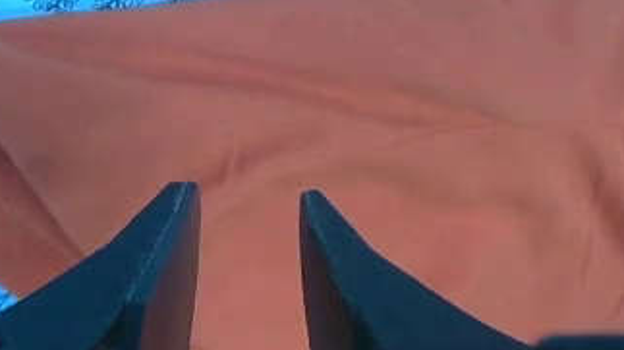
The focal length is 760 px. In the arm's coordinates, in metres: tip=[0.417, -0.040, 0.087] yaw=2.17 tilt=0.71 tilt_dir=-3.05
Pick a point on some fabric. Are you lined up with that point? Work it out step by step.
Fabric: at (601, 118)
Spot straight below the gripper: (162, 127)
Error right in the image ≈ 0.158 m
Error up in the image ≈ -0.015 m
Image right, in the arm's axes = (cos(yaw), sin(yaw)) = (cos(2.17), sin(2.17)) = (-0.564, 0.826)
Image up, in the arm's axes = (-sin(yaw), cos(yaw)) = (-0.826, -0.564)
Move = error right × image right + error up × image up = 0.158 × (-0.564, 0.826) + (-0.015) × (-0.826, -0.564) = (-0.077, 0.139) m
Target = tip + move = (0.417, -0.040) + (-0.077, 0.139) = (0.340, 0.099) m
Distance to move = √((-0.077)² + 0.139²) = 0.159 m
Lined up (within 0.02 m)? 0.159 ≥ 0.02, so no
